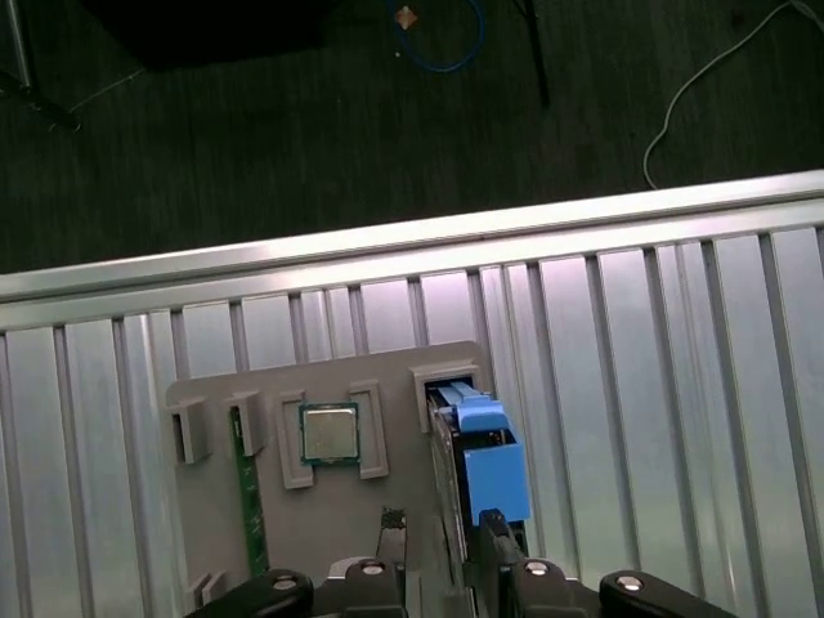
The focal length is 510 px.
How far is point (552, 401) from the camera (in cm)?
33.3
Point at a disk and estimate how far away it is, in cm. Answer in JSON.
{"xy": [484, 458], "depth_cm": 17.4}
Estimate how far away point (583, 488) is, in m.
0.329
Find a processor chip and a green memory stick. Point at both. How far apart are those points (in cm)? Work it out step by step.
Processor chip: at (328, 431), depth ~ 31.0 cm
Green memory stick: at (250, 496), depth ~ 30.4 cm
Gap across the image ~ 6.0 cm
Depth gap = 31.0 - 30.4 = 0.6 cm
Distance = sqrt(gap across the image**2 + depth gap**2) = sqrt(6.0**2 + 0.6**2) = 6.0 cm
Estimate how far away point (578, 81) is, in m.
1.188
